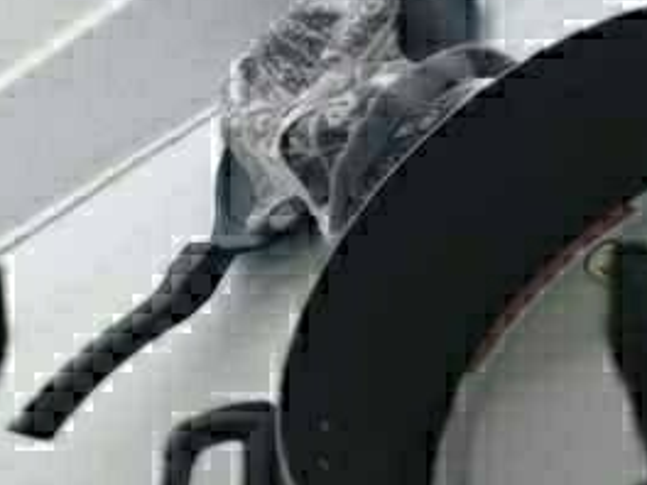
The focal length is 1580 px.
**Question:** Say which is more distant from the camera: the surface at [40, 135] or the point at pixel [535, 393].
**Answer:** the surface at [40, 135]

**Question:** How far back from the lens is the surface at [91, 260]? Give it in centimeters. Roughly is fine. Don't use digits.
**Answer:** one hundred five centimetres

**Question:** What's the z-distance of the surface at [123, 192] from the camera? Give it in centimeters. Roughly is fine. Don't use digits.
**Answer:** one hundred nine centimetres

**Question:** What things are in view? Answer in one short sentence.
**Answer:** In view are a wide black curved object, a black handle, a crumpled grey-and-white bundle and a black bracket-like piece on a pale surface.

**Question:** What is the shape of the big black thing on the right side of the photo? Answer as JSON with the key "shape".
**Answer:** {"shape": "curved"}

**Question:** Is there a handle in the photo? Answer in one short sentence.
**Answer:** Yes, there is a handle in the photo.

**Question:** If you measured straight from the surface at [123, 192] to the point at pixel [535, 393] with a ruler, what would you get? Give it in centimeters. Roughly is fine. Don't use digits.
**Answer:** fifty-three centimetres

